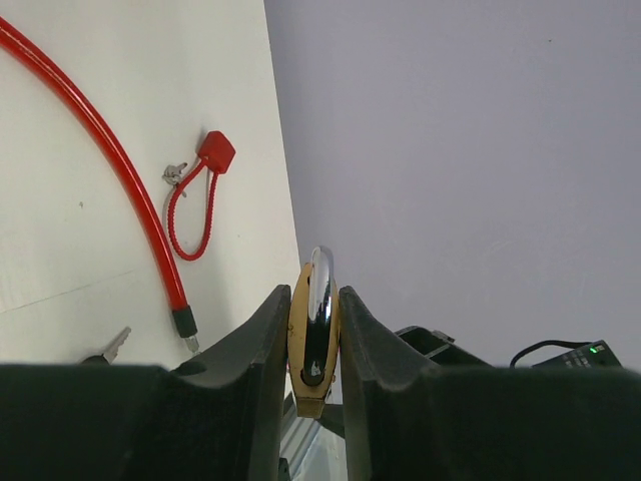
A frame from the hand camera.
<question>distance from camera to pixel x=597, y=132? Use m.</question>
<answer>Relative to the camera, pixel x=597, y=132 sits at a depth of 0.521 m.</answer>
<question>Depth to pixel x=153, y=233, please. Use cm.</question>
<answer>Along the camera's viewing axis, pixel x=153, y=233 is 31.9 cm out.</answer>
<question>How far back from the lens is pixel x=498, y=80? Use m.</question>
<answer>Pixel x=498, y=80 lies at roughly 0.546 m from the camera.</answer>
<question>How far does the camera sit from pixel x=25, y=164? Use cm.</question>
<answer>From the lens, pixel x=25, y=164 is about 23.2 cm away.</answer>
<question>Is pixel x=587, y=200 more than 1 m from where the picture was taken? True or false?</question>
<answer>False</answer>
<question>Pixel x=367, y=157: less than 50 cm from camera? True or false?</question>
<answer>False</answer>
